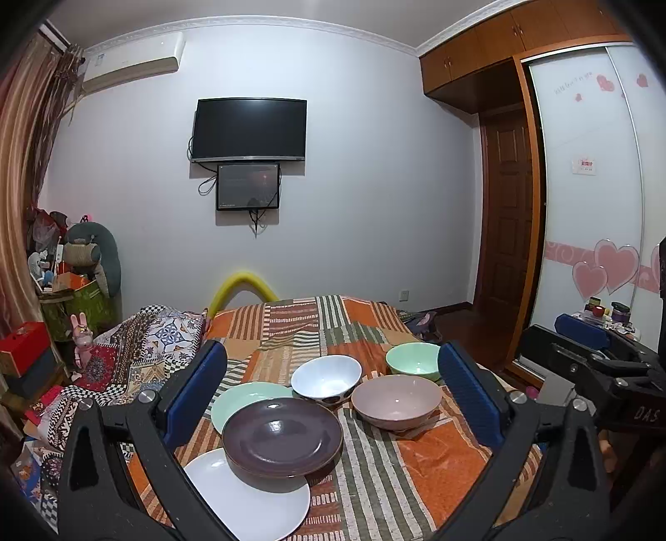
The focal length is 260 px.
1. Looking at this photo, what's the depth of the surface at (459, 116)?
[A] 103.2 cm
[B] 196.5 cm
B
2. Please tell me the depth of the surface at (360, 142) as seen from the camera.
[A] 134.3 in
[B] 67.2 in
B
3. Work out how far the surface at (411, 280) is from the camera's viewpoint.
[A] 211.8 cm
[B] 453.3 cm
A
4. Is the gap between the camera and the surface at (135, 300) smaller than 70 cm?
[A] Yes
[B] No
B
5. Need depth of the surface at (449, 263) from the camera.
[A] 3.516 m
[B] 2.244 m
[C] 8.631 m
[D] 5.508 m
B
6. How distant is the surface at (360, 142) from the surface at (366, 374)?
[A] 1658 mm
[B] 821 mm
A
